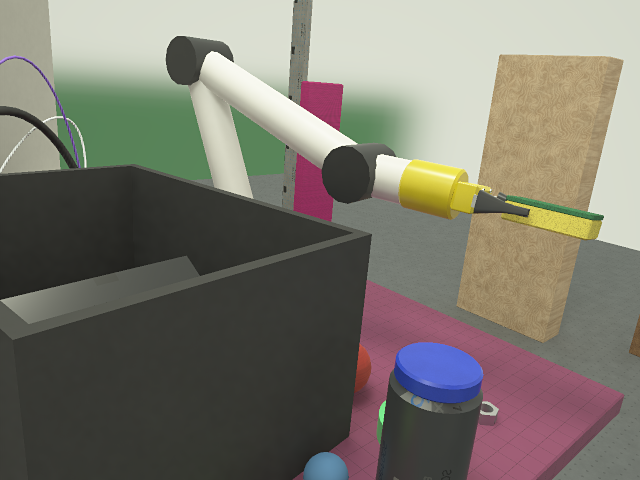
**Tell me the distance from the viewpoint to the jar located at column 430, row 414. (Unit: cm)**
36.4 cm

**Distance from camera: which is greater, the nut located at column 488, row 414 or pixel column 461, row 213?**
Pixel column 461, row 213

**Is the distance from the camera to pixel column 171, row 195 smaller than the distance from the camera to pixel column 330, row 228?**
No

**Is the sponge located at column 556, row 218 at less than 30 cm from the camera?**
No

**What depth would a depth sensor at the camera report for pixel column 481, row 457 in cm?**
51.6 cm

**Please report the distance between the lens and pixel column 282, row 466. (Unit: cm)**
45.0 cm

